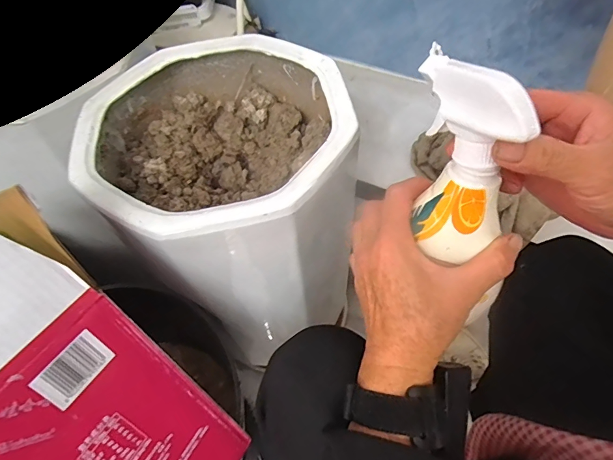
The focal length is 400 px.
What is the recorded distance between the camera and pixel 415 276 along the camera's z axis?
0.26m

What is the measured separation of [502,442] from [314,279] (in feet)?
0.88

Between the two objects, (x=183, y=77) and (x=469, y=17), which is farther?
(x=469, y=17)

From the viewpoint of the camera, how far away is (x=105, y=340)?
0.29 m

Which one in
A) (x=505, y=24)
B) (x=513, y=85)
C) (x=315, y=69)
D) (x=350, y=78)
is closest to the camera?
(x=513, y=85)

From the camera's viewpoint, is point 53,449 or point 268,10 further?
point 268,10

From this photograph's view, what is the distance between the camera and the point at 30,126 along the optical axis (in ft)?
1.43

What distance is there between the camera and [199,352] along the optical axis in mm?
583

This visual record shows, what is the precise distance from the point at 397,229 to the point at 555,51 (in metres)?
0.55

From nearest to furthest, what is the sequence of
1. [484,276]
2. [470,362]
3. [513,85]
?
[513,85] < [484,276] < [470,362]

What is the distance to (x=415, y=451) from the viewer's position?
9.17 inches

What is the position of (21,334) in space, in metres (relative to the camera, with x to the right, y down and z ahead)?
(-0.182, 0.067, 0.253)

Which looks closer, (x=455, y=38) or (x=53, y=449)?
(x=53, y=449)

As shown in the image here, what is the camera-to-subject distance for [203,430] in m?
0.34

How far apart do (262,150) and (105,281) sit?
0.36m

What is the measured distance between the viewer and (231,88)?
21.72 inches

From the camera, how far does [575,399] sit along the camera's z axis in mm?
464

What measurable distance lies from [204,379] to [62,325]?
1.157 feet

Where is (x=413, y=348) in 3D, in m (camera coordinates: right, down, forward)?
(0.068, 0.075, 0.251)

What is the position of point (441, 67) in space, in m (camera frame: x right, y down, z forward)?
(0.085, -0.102, 0.248)

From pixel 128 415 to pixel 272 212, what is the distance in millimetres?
191

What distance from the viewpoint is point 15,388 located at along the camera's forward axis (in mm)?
247

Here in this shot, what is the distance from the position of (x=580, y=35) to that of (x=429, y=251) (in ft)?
1.75
